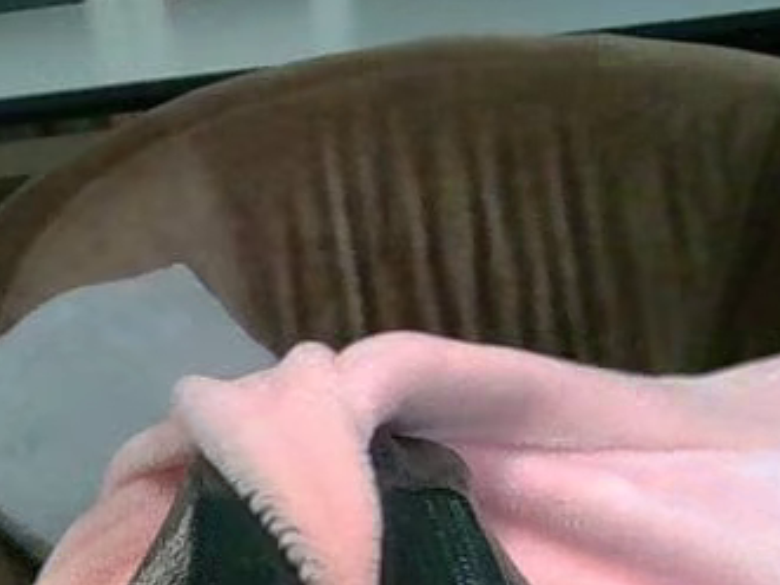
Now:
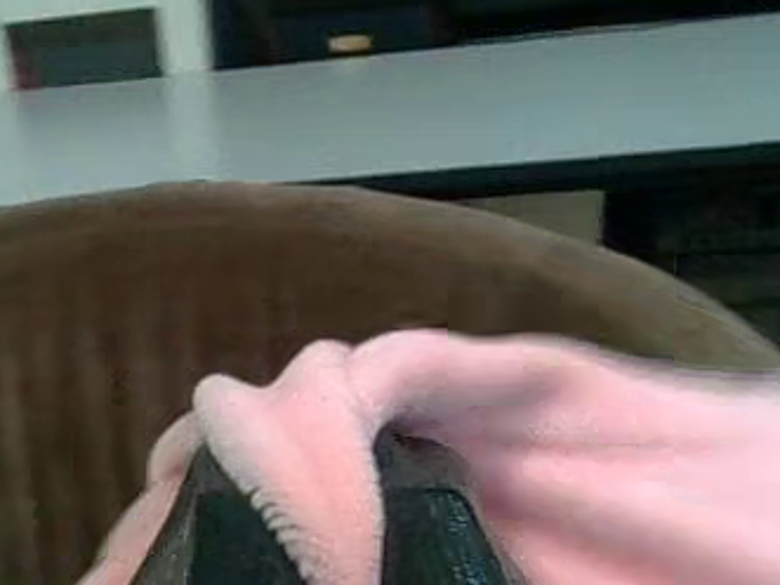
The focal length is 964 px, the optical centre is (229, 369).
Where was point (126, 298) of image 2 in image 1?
[431, 127]
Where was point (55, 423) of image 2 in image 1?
[377, 234]
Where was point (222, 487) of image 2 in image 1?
on the gripper
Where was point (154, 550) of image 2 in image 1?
on the gripper
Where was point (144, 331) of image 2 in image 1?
[450, 154]
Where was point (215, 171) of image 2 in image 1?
[453, 32]
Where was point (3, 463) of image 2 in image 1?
[335, 268]
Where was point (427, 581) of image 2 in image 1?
on the gripper
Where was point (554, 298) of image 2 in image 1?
out of view
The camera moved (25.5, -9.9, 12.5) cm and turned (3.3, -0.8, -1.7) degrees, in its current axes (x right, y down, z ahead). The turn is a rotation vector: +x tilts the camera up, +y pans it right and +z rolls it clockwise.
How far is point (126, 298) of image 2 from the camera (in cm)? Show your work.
In image 1: (431, 127)
Lens distortion: small
Corrected for the turn = (431, 127) rotated by (-3.3, 0.8, 1.7) degrees = (449, 191)
Disparity in x = 449 − 126 = 323 px
Pixels from centre = 449 − 229 = 220 px
Depth = (focal length × move right − pixels from centre × move ahead) ÷ disparity = (964 × 25.5 − 220 × 12.5) ÷ 323 = (24582 − 2750) ÷ 323 = 21832 ÷ 323 = 67.6 cm
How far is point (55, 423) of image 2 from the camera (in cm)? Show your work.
In image 1: (377, 234)
Lens distortion: small
Corrected for the turn = (377, 234) rotated by (-3.3, 0.8, 1.7) degrees = (393, 295)
Disparity in x = 393 − 55 = 338 px
Pixels from centre = 393 − 229 = 164 px
Depth = (focal length × move right − pixels from centre × move ahead) ÷ disparity = (964 × 25.5 − 164 × 12.5) ÷ 338 = (24582 − 2050) ÷ 338 = 22532 ÷ 338 = 66.7 cm
